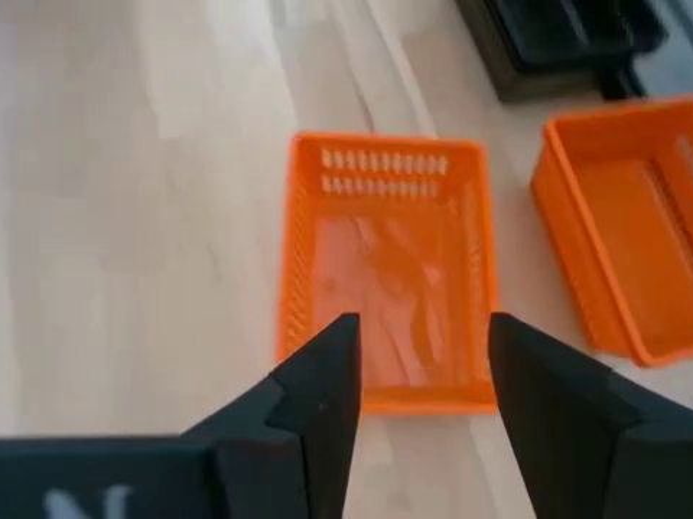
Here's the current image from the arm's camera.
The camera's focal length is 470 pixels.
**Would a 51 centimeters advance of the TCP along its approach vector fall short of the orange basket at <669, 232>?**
no

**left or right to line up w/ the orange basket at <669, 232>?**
right

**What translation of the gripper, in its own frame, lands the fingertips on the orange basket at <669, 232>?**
right 19.9 centimeters, then down 4.6 centimeters, then forward 23.7 centimeters

